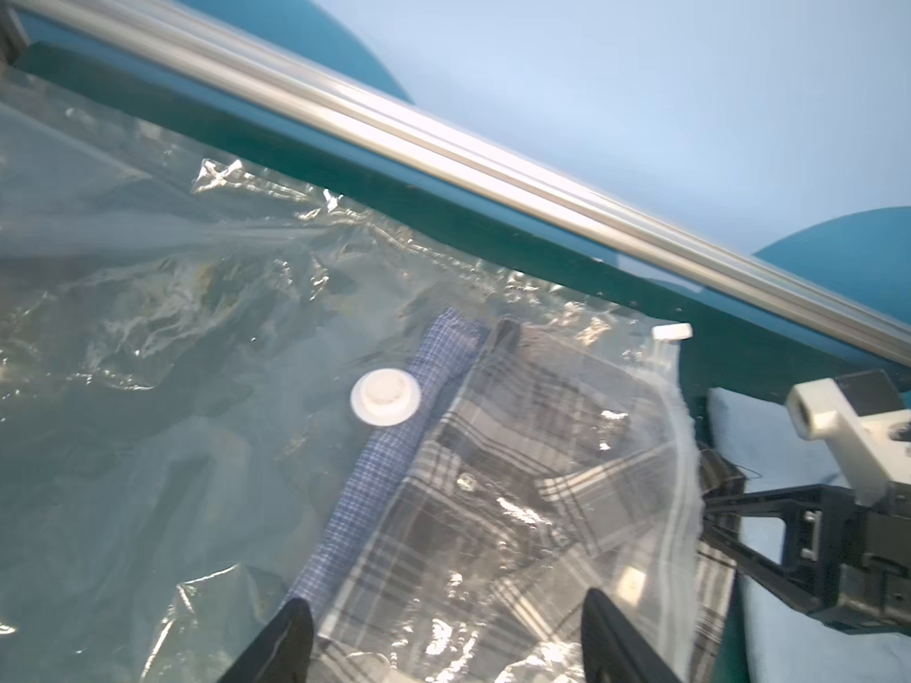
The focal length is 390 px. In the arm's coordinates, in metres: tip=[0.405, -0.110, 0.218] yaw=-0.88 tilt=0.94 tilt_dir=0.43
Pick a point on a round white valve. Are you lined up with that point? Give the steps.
Round white valve: at (386, 392)
Spot straight below the gripper: (350, 557)
Gap right in the picture: about 0.007 m
Gap up in the picture: about 0.092 m
Picture right, in the arm's axes = (cos(yaw), sin(yaw)) = (cos(-0.88), sin(-0.88)) = (0.637, -0.771)
Picture up, in the arm's axes = (-sin(yaw), cos(yaw)) = (0.771, 0.637)
Move = gap right * picture right + gap up * picture up = 0.007 * (0.637, -0.771) + 0.092 * (0.771, 0.637) = (0.075, 0.053) m
Target = tip + move = (0.405, -0.110) + (0.075, 0.053) = (0.480, -0.057) m
Distance to move = sqrt(0.075^2 + 0.053^2) = 0.092 m
Lined up (within 0.02 m)? 0.092 >= 0.02, so no
